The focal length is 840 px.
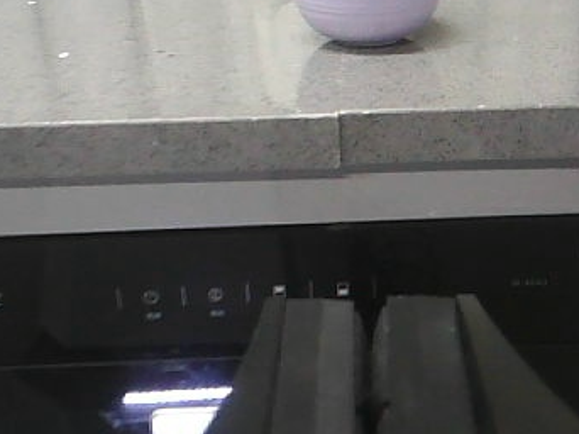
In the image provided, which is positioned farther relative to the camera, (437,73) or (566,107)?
(437,73)

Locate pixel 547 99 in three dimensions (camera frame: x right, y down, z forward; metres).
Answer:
(0.177, -0.081, 0.559)

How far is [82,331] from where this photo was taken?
2.184 ft

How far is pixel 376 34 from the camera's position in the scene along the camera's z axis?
26.21 inches

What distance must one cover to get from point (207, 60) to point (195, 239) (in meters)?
0.16

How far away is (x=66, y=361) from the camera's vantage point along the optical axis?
67.9cm

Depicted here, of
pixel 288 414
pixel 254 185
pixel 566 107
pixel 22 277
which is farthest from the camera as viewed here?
pixel 22 277

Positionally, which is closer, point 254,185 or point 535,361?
point 254,185

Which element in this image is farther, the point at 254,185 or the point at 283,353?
the point at 254,185

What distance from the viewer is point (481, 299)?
0.64 meters

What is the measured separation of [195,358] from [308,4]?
0.964 ft

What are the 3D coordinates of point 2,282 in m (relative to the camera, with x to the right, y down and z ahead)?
(-0.209, 0.046, 0.649)

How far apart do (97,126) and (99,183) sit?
0.05 m

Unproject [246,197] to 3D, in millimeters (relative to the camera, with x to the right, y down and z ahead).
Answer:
(-30, -14, 603)

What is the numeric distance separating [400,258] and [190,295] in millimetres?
160

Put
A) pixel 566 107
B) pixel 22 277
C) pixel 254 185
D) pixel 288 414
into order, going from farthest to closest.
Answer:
pixel 22 277
pixel 254 185
pixel 566 107
pixel 288 414

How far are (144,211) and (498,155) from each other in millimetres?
254

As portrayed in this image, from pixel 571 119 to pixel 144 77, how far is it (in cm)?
32.2

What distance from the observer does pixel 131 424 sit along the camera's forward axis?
0.70 m

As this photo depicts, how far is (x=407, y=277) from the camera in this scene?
0.63 meters

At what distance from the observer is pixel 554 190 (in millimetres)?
587

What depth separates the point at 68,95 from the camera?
0.62m

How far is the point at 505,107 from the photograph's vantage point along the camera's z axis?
55.0 centimetres
